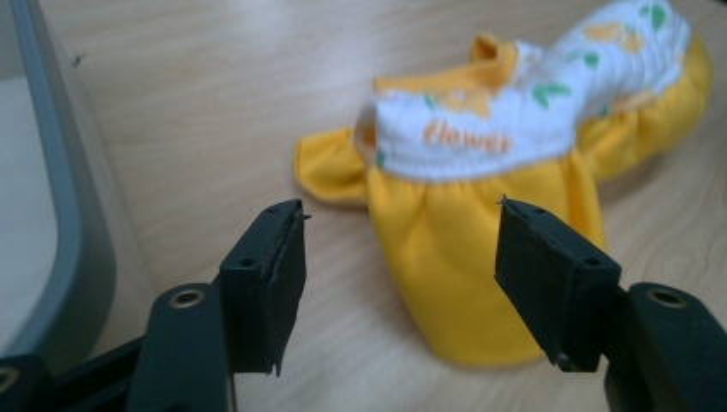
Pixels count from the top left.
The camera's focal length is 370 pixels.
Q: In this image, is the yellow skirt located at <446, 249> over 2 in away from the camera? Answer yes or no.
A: Yes
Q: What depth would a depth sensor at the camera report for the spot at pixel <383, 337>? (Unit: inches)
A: 6.1
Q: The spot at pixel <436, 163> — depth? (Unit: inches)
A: 5.4
